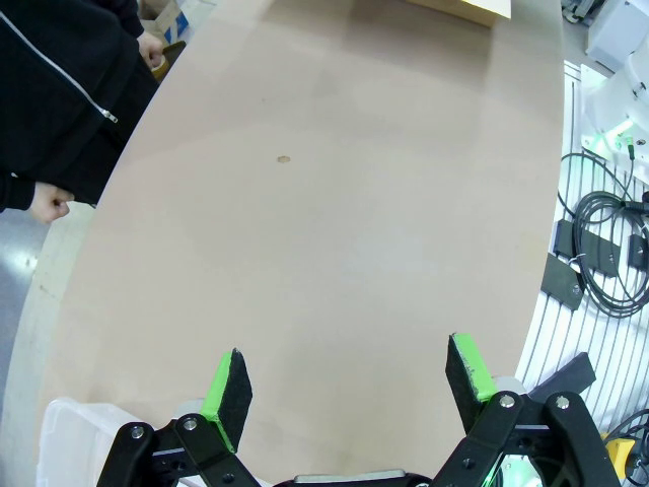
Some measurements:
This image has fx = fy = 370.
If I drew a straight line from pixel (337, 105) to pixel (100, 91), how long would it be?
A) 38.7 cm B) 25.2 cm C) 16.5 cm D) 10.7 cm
A
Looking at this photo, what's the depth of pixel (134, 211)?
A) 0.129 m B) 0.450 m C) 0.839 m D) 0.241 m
B
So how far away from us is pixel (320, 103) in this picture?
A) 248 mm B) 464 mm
B
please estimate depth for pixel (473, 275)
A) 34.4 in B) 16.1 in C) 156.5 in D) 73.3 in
B
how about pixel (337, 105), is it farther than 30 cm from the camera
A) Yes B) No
A
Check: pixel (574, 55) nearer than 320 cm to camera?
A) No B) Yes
B
